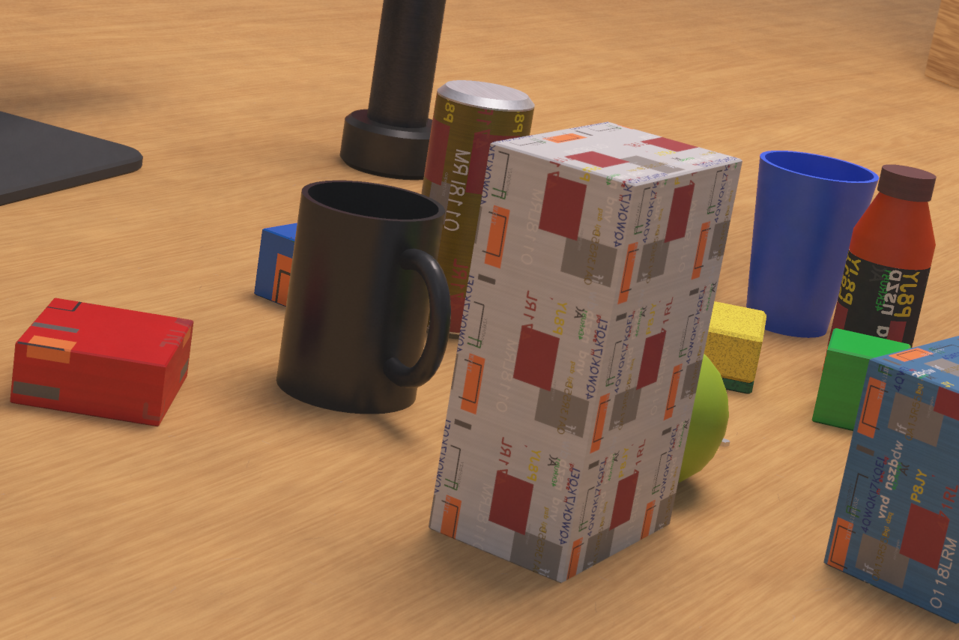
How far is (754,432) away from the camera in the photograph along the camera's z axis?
1.018 metres

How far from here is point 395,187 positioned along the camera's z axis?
98.8cm

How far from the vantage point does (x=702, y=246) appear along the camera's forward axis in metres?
0.824

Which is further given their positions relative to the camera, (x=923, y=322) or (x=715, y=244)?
(x=923, y=322)

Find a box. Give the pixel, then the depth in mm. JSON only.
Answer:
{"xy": [102, 362], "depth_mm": 890}

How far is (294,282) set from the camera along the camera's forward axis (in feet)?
3.132

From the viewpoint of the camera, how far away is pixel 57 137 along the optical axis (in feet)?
4.387

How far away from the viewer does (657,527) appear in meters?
0.871

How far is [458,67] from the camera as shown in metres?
1.878

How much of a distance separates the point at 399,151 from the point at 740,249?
249 millimetres

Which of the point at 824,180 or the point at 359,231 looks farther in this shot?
the point at 824,180

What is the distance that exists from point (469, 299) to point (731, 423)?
0.266 m

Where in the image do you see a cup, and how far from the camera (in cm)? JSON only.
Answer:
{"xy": [803, 237], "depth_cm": 117.1}

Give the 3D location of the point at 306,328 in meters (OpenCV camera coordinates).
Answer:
(-0.082, 0.004, 0.949)

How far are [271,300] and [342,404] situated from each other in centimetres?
16.4

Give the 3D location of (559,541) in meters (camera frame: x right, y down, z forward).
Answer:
(0.032, 0.089, 0.802)

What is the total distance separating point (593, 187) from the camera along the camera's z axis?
2.512ft

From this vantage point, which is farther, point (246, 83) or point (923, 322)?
point (246, 83)

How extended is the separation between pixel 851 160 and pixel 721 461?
832 mm
